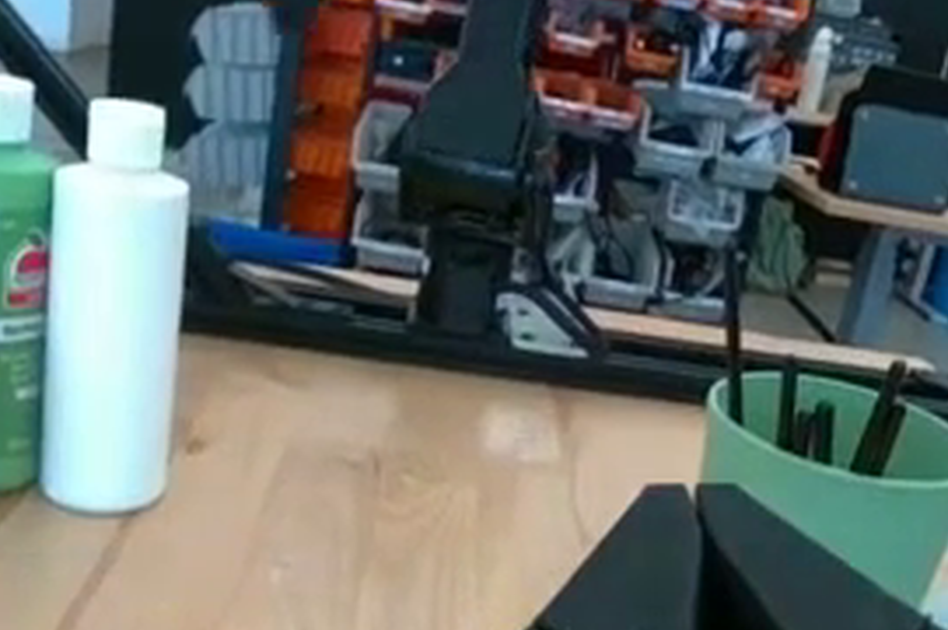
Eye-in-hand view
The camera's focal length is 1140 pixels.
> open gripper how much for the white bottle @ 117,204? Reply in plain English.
The physical width of the white bottle @ 117,204 comes out to 0.047 meters.
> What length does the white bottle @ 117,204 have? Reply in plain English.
Based on the photo, the length of the white bottle @ 117,204 is estimated at 0.162 meters.
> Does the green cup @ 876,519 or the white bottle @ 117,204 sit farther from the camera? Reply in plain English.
Measured from the camera, the farther of the green cup @ 876,519 and the white bottle @ 117,204 is the white bottle.
